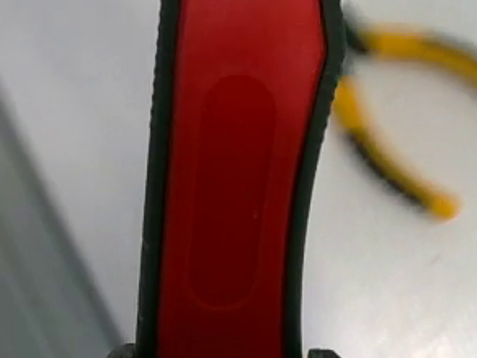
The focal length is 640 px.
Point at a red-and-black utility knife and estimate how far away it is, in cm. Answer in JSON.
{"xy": [252, 36], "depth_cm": 10.8}
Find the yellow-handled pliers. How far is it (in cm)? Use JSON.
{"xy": [379, 41], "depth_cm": 28.2}
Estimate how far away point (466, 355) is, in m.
0.280
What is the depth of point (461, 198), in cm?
28.3
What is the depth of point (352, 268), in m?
0.289
